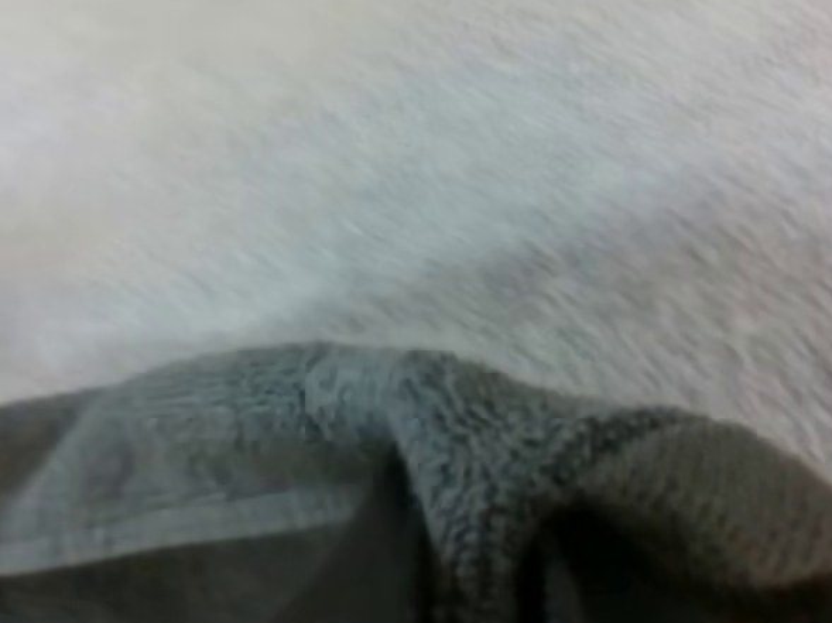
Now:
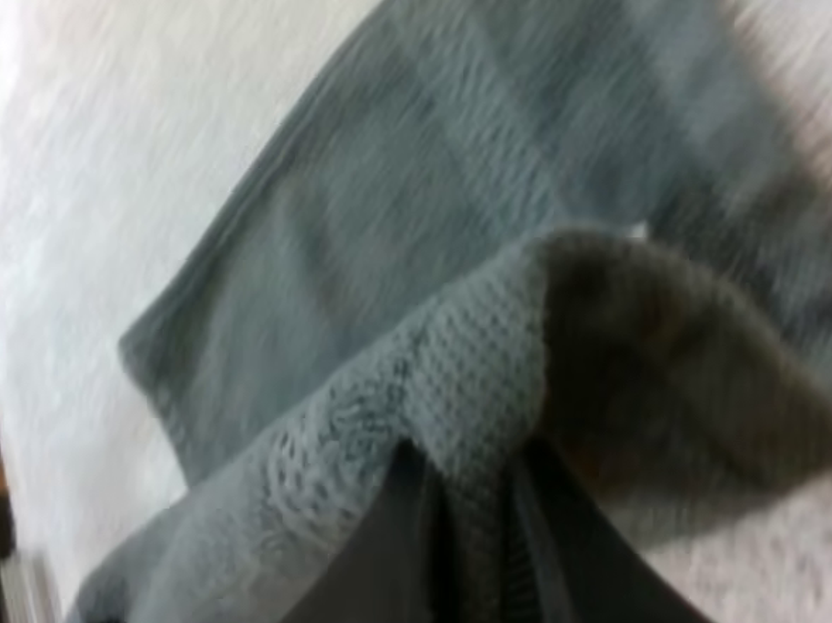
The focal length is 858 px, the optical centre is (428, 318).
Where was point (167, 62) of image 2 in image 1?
[180, 116]
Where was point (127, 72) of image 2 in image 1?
[114, 93]
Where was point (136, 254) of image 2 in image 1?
[60, 300]
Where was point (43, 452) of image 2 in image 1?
out of view
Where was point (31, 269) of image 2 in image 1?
out of view
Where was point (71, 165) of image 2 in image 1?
out of view
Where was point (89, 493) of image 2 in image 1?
out of view
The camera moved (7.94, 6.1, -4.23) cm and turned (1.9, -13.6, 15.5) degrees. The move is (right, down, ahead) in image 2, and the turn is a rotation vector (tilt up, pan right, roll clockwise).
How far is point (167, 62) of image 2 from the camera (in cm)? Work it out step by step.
Match in image 1: (180, 116)
Lens distortion: small
With the camera's turn undone = (180, 116) rotated by (-1.9, 13.6, -15.5) degrees = (350, 197)
Disparity in x = 350 − 167 = 183 px
Pixels from centre = 350 − 428 = -78 px
Depth = (focal length × move right − pixels from centre × move ahead) / disparity = (858 × 7.94 − (-78) × (-4.23)) / 183 = (6812.52 − 329.94) / 183 = 6482.58 / 183 = 35.4 cm
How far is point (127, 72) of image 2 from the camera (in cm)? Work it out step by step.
Match in image 1: (114, 93)
Lens distortion: small
With the camera's turn undone = (114, 93) rotated by (-1.9, 13.6, -15.5) degrees = (289, 195)
Disparity in x = 289 − 127 = 162 px
Pixels from centre = 289 − 428 = -139 px
Depth = (focal length × move right − pixels from centre × move ahead) / disparity = (858 × 7.94 − (-139) × (-4.23)) / 162 = (6812.52 − 587.97) / 162 = 6224.55 / 162 = 38.4 cm
